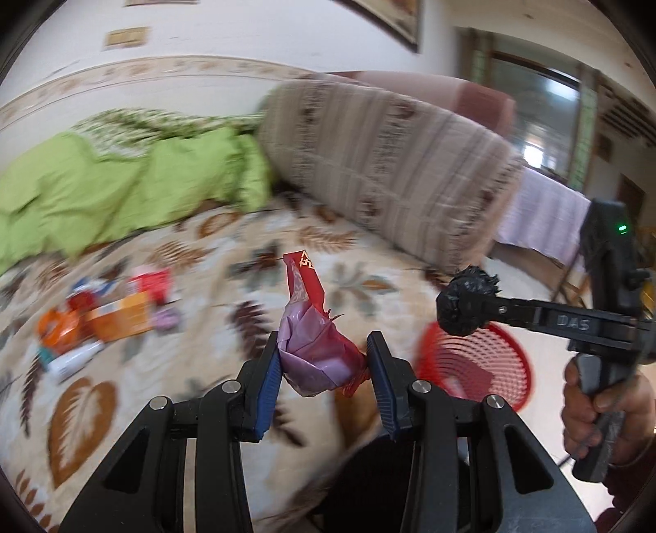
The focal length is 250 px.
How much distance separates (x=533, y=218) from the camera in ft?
4.357

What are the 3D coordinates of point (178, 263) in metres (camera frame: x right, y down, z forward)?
(-0.297, -0.018, 0.441)

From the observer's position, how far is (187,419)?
0.061 meters

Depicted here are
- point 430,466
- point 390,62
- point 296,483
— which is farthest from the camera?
point 390,62

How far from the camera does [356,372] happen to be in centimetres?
10.6

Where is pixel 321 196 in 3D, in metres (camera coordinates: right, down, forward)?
(-0.016, -0.226, 0.724)

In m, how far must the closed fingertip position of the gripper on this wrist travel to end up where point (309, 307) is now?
0.030

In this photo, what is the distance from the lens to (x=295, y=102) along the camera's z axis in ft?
1.995

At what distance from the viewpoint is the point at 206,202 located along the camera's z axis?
69.0cm

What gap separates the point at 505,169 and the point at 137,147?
2.998 ft

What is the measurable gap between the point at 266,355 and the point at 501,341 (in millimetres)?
438

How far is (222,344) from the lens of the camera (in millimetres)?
300

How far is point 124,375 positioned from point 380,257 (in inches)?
20.54

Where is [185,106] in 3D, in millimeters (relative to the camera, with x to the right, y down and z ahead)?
(-567, -669, 730)

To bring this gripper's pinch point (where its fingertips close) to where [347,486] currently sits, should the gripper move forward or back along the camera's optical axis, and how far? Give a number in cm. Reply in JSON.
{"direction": "forward", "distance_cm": 4.7}

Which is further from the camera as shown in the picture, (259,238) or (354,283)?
(259,238)

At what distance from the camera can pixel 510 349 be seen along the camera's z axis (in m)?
0.342

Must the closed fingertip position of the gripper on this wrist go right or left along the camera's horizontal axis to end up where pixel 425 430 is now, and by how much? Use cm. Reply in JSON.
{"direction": "right", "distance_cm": 2.8}

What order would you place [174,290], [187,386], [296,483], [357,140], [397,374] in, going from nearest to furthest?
[397,374] < [296,483] < [187,386] < [174,290] < [357,140]

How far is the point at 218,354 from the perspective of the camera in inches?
11.20

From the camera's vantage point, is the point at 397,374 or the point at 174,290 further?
the point at 174,290

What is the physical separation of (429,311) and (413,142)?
1.142 ft

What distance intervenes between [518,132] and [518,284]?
8.970 ft

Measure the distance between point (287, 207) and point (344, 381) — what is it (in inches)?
27.86

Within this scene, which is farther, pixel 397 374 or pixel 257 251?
pixel 257 251

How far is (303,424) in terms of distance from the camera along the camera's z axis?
0.233 m

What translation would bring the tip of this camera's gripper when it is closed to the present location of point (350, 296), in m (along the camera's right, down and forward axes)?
(0.039, 0.005, 0.292)
